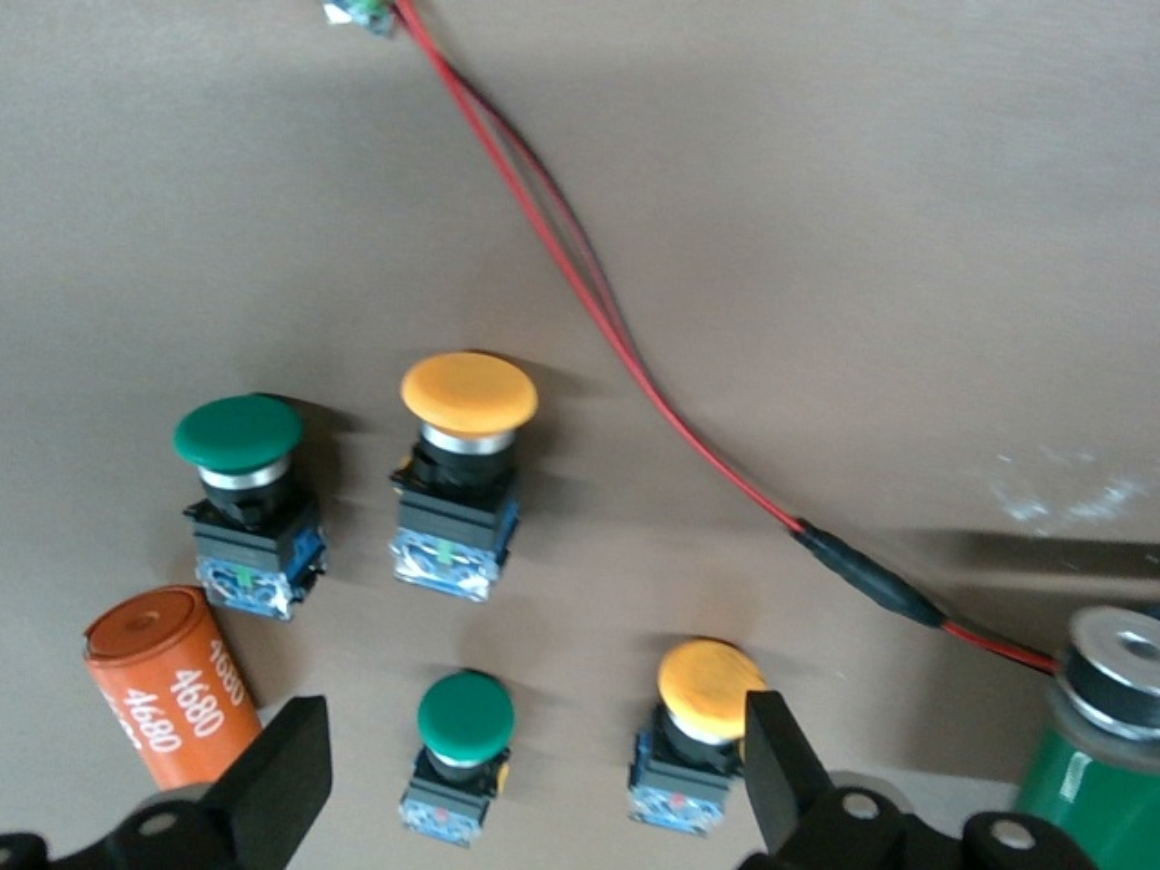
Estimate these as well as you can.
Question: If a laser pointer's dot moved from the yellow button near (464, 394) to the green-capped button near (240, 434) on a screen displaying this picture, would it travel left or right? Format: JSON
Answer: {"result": "left"}

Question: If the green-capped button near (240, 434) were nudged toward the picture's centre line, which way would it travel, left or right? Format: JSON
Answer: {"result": "right"}

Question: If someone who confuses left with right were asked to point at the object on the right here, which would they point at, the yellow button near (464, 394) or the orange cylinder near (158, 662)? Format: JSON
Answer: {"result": "the orange cylinder"}

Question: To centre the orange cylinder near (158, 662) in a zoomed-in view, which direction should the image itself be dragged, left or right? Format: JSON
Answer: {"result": "right"}

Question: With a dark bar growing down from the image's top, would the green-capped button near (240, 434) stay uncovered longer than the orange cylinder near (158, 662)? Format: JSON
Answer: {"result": "no"}

